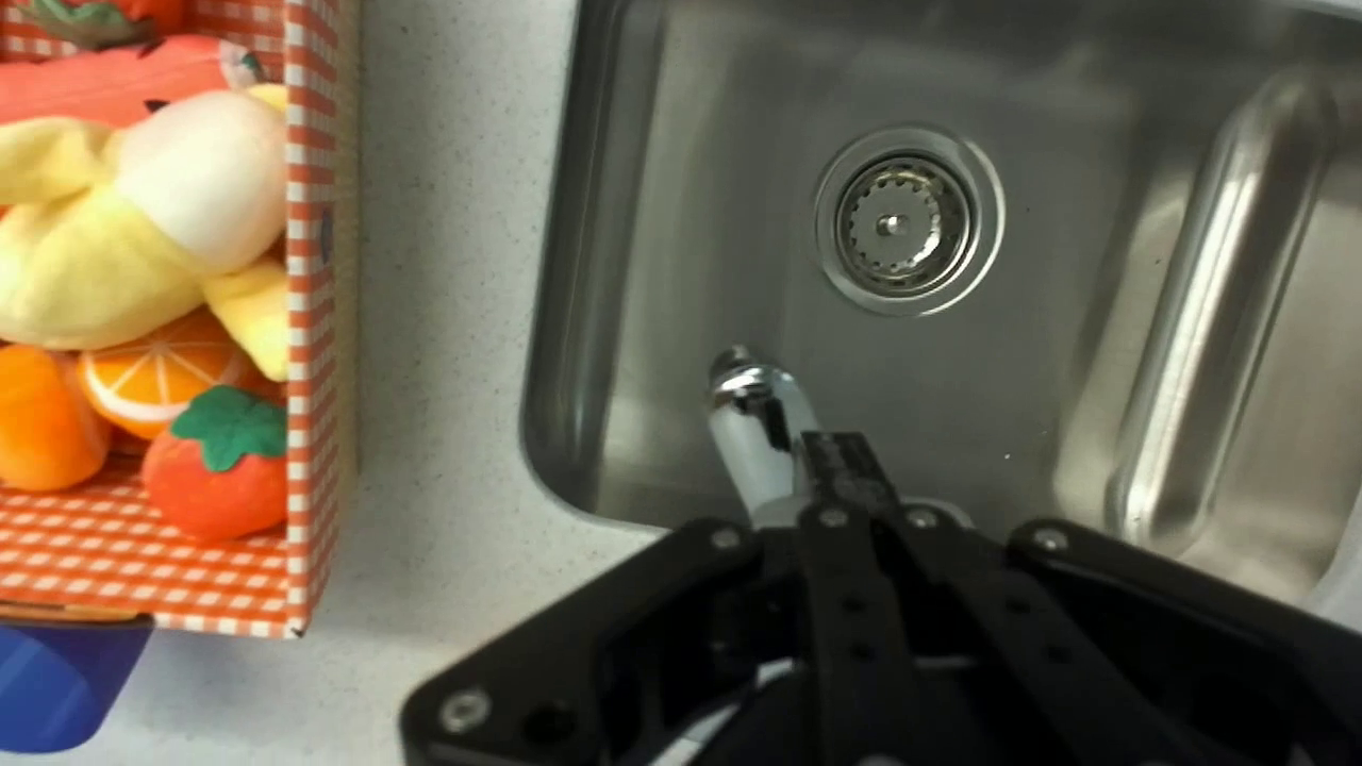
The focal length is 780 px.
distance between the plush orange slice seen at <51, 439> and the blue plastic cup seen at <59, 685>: 9.0 cm
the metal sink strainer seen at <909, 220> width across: 11.4 cm
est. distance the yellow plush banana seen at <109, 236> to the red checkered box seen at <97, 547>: 11.7 cm
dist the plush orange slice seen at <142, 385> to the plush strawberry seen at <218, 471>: 5.2 cm
